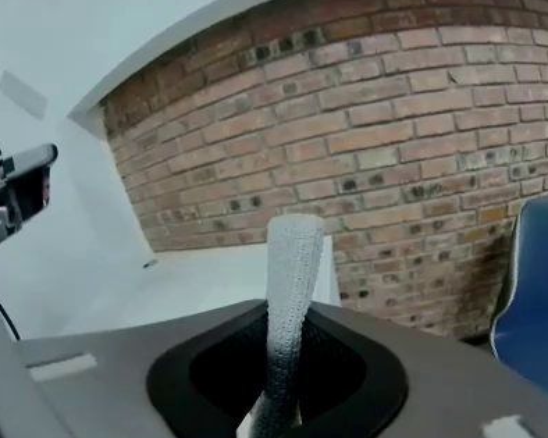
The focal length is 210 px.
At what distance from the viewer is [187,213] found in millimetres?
759

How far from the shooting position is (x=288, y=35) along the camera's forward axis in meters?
0.43

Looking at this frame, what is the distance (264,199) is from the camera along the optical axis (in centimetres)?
65.1

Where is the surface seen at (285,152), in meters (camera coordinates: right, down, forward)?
(0.033, -0.190, 0.570)

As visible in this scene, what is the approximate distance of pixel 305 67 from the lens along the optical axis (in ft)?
1.50

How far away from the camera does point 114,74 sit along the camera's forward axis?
1.549 ft

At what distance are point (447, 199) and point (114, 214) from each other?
3.940ft

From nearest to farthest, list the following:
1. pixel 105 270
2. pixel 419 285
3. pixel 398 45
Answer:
pixel 398 45 < pixel 419 285 < pixel 105 270

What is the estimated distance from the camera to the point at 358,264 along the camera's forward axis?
0.66m

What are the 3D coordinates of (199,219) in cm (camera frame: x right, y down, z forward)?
(-27.5, 0.2, 75.4)

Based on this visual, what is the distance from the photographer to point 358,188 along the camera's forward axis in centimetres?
55.6

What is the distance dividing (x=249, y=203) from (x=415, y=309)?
73.8 cm

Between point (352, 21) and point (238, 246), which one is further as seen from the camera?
point (238, 246)

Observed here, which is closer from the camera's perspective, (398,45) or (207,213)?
(398,45)

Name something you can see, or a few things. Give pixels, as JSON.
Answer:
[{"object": "cloth", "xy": [289, 274]}]

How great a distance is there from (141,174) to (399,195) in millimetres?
923

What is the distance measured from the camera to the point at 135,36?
38.0cm

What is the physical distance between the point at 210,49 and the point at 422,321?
1.23m
